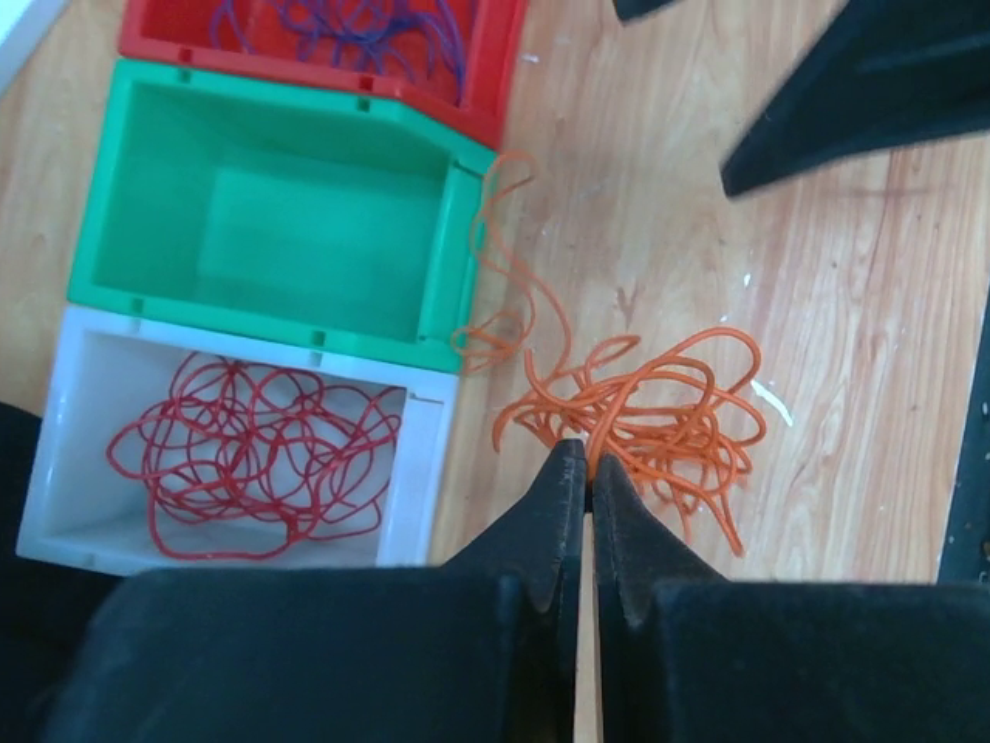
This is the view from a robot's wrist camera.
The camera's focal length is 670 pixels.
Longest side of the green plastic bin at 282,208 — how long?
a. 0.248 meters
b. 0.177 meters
b.
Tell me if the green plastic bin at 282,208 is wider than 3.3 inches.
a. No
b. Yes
b.
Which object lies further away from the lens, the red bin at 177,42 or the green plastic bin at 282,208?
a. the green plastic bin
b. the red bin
a.
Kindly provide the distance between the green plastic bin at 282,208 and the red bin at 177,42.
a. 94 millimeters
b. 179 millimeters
a.
